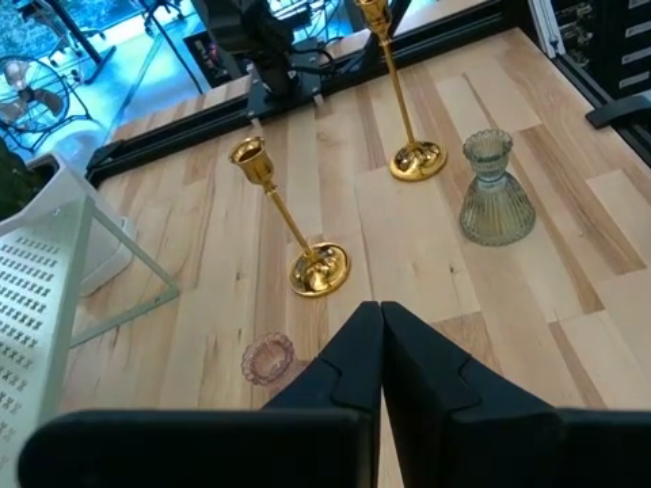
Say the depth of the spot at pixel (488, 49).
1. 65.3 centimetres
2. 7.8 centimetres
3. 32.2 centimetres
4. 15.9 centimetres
1
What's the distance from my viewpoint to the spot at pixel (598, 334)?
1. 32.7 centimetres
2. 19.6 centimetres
1
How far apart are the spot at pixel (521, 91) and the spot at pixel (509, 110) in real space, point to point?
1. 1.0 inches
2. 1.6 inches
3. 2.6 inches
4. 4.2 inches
2
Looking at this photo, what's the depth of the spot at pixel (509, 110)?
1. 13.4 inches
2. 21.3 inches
2
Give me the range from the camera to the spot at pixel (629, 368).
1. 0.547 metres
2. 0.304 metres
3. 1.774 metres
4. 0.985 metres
2
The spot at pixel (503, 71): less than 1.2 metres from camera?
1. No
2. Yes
2
